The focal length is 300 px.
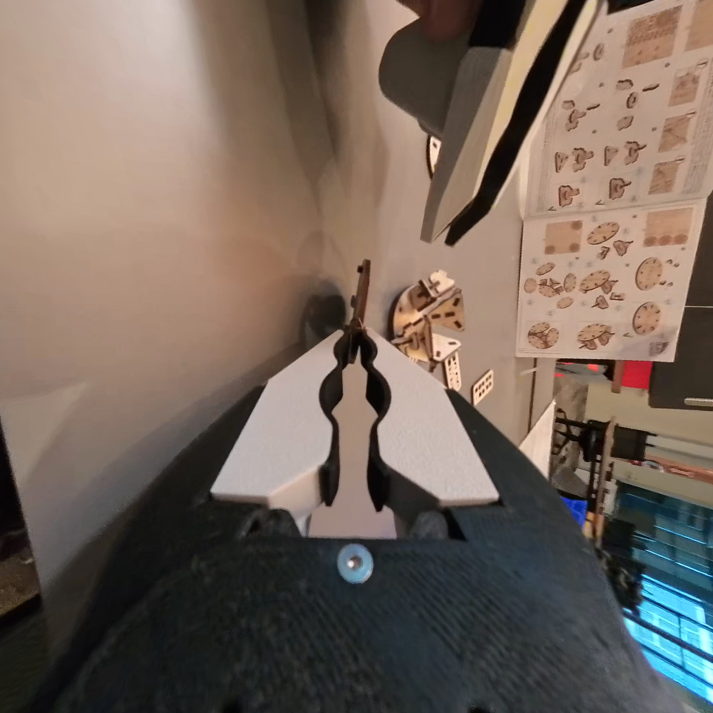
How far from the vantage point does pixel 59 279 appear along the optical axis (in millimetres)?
92

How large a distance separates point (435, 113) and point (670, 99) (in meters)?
0.37

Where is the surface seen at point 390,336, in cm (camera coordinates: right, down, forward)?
(2.4, -1.4, 21.4)

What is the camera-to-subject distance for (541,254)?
1.258ft

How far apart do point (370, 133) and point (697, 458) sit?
24.072 ft

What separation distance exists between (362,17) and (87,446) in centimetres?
24.2

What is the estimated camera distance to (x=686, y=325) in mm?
356

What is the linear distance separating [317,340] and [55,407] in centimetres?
10.7

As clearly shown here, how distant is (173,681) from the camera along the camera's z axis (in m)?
0.04

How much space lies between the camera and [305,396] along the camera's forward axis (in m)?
0.09

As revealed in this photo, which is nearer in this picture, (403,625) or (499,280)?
(403,625)

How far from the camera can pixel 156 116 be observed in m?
0.10

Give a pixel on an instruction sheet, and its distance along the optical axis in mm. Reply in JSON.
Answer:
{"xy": [602, 269], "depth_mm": 364}

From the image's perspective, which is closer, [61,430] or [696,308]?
[61,430]

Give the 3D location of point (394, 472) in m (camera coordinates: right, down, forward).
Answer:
(0.009, 0.027, 0.069)

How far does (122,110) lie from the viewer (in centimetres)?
9.8

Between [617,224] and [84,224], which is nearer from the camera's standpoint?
[84,224]

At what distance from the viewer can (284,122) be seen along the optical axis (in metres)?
0.14
